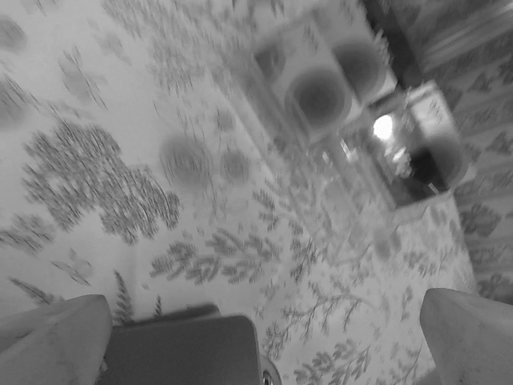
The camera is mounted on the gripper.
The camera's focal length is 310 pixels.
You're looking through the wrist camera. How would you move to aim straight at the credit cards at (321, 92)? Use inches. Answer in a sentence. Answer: Shift it 1.9 inches to the right and 1.4 inches up.
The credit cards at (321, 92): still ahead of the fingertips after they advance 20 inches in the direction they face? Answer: nope
